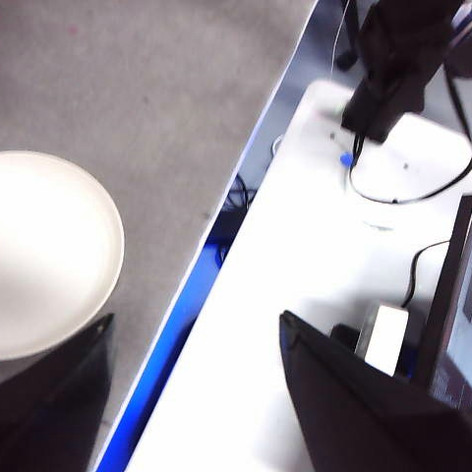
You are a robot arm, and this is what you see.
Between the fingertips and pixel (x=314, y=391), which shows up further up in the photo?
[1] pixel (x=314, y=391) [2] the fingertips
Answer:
[2]
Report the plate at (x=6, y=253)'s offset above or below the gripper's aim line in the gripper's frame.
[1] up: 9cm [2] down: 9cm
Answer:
[2]
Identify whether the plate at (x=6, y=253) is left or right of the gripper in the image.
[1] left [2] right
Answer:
[1]
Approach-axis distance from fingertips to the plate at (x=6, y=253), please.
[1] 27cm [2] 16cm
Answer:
[1]
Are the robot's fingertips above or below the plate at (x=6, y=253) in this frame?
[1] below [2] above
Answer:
[1]
